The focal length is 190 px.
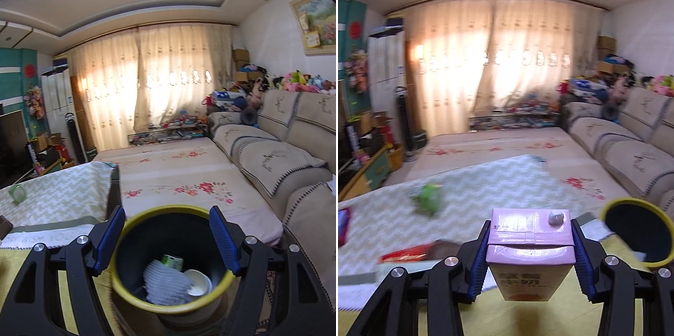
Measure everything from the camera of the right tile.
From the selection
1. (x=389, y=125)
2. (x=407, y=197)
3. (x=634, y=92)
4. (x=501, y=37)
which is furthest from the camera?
(x=501, y=37)

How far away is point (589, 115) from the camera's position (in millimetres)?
1958

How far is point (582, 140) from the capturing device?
71.48 inches

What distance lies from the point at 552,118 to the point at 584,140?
0.899 metres

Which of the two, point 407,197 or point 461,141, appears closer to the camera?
point 407,197

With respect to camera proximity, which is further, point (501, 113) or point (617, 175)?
point (501, 113)

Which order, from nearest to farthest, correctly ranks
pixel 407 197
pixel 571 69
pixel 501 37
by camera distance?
pixel 407 197 → pixel 501 37 → pixel 571 69

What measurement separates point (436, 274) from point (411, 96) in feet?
9.184

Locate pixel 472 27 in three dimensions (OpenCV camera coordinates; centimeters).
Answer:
(-54.9, -200.3, 206.8)

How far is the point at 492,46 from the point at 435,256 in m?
2.761

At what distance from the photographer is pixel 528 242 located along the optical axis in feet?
0.287

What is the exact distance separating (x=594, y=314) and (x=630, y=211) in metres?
0.358

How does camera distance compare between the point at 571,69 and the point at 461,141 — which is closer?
the point at 461,141

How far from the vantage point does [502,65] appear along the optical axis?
243.5 cm

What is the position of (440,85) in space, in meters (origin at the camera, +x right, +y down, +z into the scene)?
(-0.979, -1.199, 2.440)

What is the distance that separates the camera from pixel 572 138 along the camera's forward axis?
2.136m

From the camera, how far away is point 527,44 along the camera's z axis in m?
2.282

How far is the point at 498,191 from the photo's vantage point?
1.361ft

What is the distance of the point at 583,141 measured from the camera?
1.799 m

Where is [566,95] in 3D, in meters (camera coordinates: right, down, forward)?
(0.791, -1.002, 2.319)

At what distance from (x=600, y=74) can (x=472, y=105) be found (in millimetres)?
1960

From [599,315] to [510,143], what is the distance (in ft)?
6.384

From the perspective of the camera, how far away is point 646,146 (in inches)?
48.42
